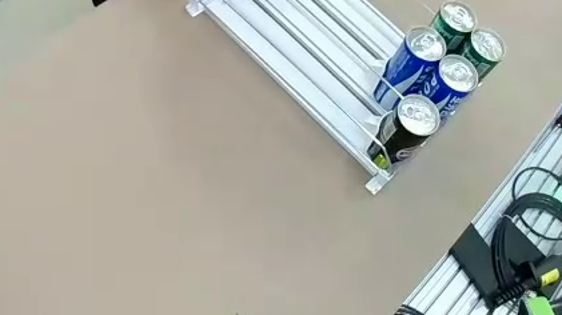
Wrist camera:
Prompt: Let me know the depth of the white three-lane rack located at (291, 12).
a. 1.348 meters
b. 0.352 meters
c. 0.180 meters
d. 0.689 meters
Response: d

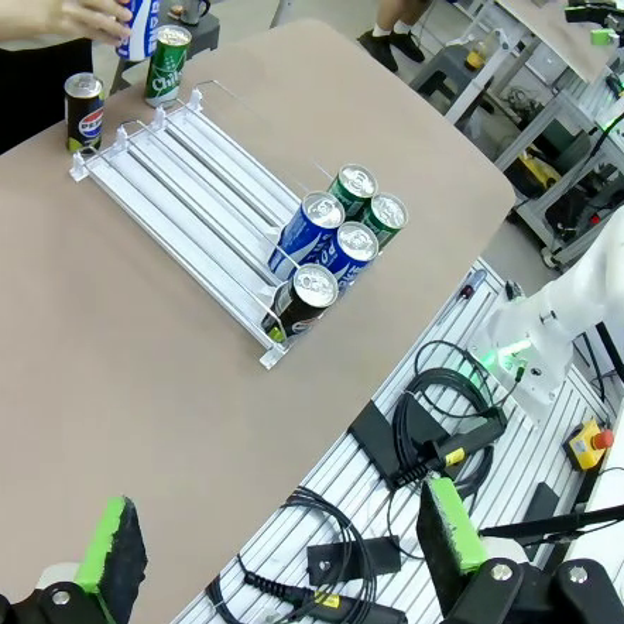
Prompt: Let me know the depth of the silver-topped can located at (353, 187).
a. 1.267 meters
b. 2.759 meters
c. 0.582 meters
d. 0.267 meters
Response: c

